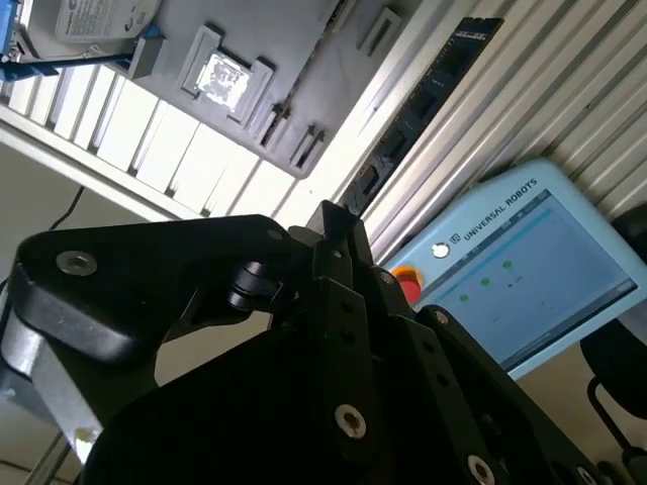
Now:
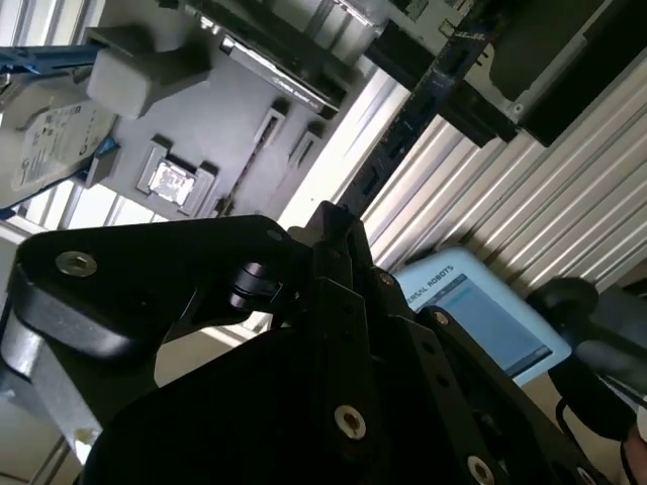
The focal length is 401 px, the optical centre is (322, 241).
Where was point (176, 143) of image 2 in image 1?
[230, 32]
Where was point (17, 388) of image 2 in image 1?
on the gripper
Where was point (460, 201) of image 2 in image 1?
[543, 108]
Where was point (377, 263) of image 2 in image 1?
[444, 185]
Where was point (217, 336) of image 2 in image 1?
hidden
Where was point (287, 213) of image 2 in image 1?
[347, 125]
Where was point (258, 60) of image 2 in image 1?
out of view
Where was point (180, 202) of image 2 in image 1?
[231, 105]
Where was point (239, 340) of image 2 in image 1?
hidden
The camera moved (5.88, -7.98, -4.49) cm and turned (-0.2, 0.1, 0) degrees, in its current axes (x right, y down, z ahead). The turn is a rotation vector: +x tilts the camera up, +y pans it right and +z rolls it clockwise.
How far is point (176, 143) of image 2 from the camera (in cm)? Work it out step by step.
Same point in image 1: (230, 32)
Lens distortion: small
With the camera's turn undone = (230, 32) rotated by (0.2, -0.1, 0) degrees = (229, 30)
Shift in y = 30 - 143 = -113 px
Pixels from centre = 30 - 241 = -211 px
Depth = (focal length * move down - pixels from centre * move ahead) / shift = (401 * (-7.98) - (-211) * (-4.49)) / (-113) = (-3199.98 - 947.39) / (-113) = -4147.37 / (-113) = 36.7 cm
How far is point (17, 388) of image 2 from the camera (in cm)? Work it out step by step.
Same point in image 1: it moves with the camera, so can't triangulate
Depth ≈ 7.6 cm
